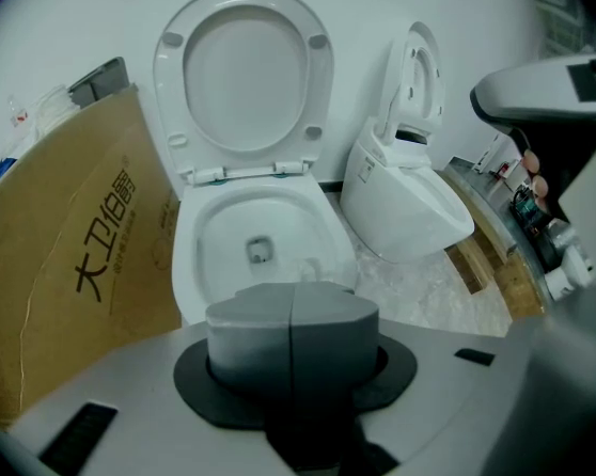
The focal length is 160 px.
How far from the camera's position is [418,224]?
53.1 centimetres

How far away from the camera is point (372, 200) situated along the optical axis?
0.67 metres

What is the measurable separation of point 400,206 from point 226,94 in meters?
0.64

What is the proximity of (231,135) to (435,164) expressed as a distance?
1695mm

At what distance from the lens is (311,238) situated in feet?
1.38

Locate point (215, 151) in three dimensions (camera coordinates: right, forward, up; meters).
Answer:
(-0.184, 0.304, 0.193)

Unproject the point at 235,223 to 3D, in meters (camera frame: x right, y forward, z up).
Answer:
(-0.179, 0.441, 0.041)

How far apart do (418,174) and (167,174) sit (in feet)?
3.96

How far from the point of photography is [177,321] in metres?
0.47

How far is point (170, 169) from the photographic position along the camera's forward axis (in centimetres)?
54.8

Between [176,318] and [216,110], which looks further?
[176,318]

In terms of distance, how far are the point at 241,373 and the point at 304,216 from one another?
15.28 inches

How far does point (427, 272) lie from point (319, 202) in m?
0.83

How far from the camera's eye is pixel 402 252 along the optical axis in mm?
680

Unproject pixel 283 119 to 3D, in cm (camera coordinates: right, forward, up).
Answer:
(-3.1, 30.3, 26.4)

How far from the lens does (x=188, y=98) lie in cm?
20.5

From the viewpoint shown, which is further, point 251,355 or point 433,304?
point 433,304

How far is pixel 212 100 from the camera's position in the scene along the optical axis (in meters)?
0.23

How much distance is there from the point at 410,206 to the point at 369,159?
10.11 inches

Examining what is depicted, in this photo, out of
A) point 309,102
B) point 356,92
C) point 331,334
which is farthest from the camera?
point 356,92

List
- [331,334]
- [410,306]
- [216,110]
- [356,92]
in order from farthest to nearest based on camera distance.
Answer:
[410,306]
[356,92]
[216,110]
[331,334]

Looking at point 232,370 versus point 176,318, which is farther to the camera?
point 176,318

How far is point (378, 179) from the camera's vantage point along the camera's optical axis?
0.59 metres
